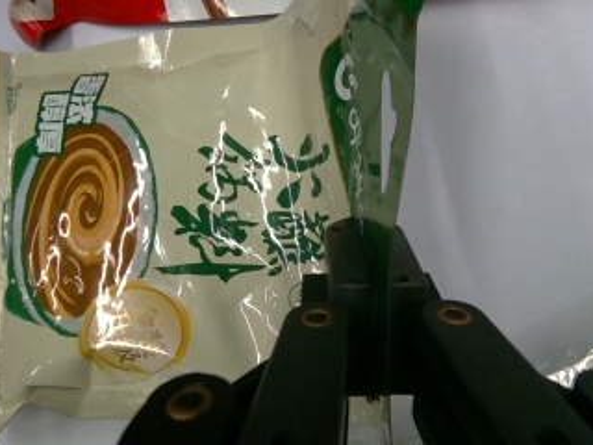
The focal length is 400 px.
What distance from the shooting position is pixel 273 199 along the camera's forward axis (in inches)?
4.95

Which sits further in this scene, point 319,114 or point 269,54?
point 269,54

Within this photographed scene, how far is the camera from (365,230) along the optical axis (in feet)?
0.293

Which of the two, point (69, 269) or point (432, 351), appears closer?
point (432, 351)

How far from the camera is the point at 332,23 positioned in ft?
0.347

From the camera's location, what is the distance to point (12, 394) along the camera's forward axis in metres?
0.119

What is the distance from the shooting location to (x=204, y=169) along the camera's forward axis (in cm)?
12.6

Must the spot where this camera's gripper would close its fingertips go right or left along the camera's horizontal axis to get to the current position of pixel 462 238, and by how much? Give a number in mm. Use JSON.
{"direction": "right", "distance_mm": 34}

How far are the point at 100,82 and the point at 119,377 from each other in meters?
0.096

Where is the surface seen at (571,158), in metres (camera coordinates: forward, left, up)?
(0.120, -0.086, 0.020)

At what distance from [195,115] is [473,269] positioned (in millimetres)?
101

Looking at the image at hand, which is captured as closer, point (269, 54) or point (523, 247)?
point (523, 247)

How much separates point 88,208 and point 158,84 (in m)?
0.049

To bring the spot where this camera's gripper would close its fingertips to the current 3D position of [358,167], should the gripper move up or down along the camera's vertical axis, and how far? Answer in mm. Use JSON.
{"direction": "up", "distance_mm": 19}

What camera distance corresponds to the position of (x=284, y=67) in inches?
5.40

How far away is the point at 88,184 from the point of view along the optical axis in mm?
127

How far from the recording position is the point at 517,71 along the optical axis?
127mm

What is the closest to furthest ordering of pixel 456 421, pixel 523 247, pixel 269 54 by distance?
pixel 456 421, pixel 523 247, pixel 269 54

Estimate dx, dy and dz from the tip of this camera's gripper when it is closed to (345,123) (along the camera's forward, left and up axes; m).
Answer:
(-0.018, 0.005, 0.030)

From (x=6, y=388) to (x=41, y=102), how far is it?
3.56 inches

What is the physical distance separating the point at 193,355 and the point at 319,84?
82mm

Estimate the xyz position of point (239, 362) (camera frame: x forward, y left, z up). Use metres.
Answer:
(0.114, 0.016, -0.039)

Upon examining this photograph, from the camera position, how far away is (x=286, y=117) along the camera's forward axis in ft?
0.437

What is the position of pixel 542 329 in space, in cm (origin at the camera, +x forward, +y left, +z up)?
(11.4, -7.3, -3.2)

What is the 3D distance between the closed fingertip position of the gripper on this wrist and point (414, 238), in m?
0.023

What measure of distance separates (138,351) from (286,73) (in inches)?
3.83

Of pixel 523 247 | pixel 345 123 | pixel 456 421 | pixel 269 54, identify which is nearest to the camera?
pixel 456 421
